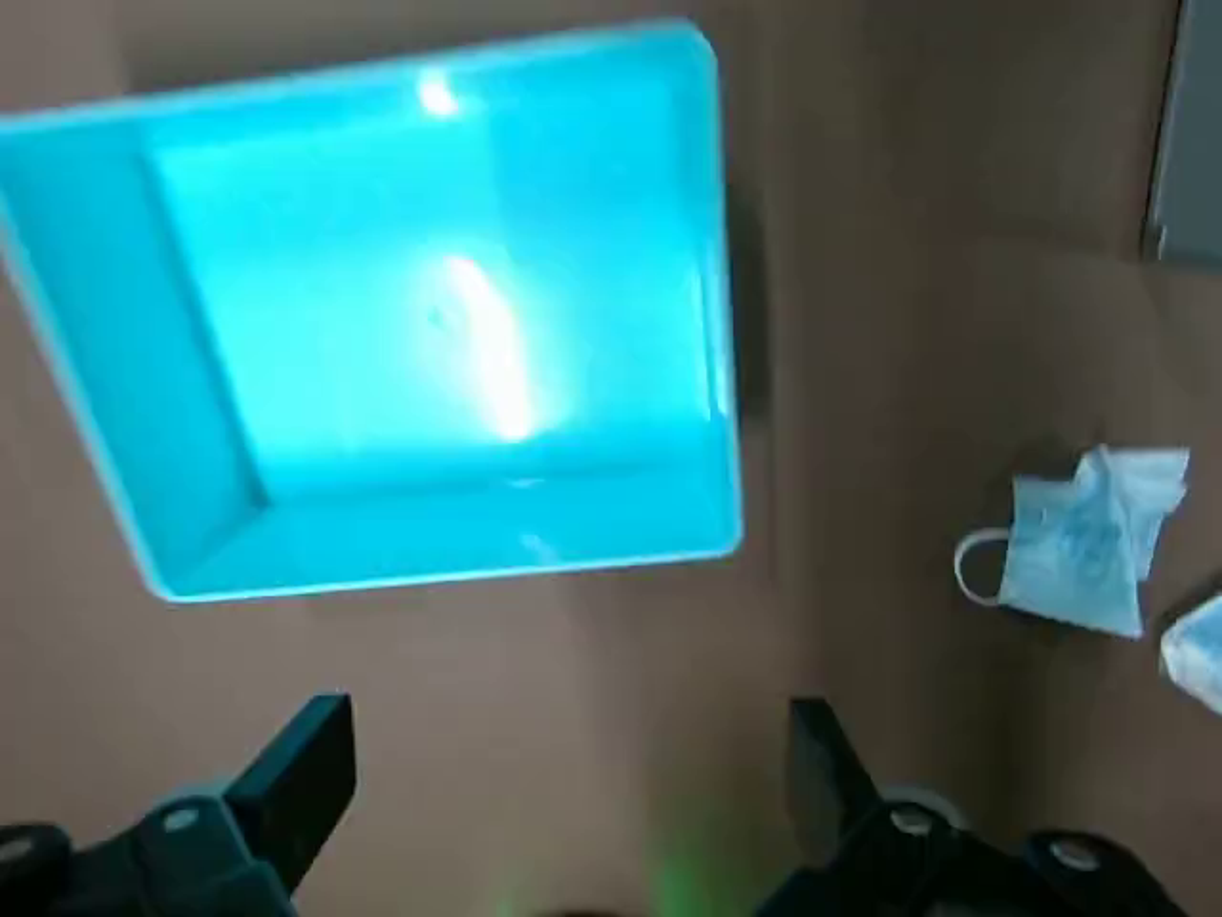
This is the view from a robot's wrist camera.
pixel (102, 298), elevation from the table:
6.2 centimeters
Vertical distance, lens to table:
43.7 centimeters
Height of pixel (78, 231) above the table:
6.1 centimeters
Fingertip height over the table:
31.3 centimeters
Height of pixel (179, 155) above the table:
0.0 centimeters
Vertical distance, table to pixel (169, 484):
6.5 centimeters
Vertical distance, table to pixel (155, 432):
6.1 centimeters
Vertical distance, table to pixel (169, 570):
8.8 centimeters
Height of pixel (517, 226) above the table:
0.0 centimeters
